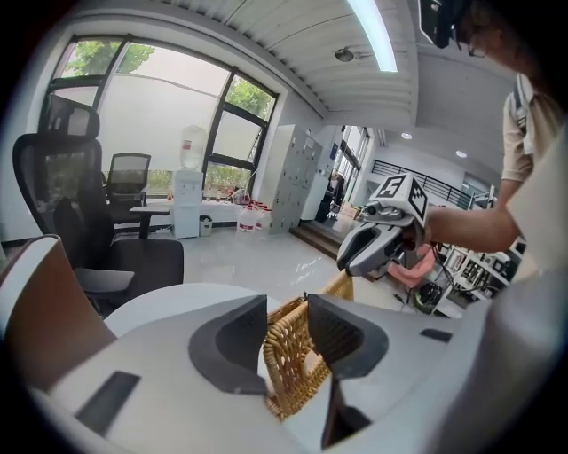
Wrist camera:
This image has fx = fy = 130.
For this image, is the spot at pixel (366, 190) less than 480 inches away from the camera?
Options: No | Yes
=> Yes
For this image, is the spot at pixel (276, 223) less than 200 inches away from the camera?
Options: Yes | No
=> Yes
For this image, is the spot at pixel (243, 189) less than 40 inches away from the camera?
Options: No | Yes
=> No
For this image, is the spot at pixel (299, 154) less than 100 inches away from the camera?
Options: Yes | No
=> Yes
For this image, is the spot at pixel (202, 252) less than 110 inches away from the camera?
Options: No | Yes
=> Yes
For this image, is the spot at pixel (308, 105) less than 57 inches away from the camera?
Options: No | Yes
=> No
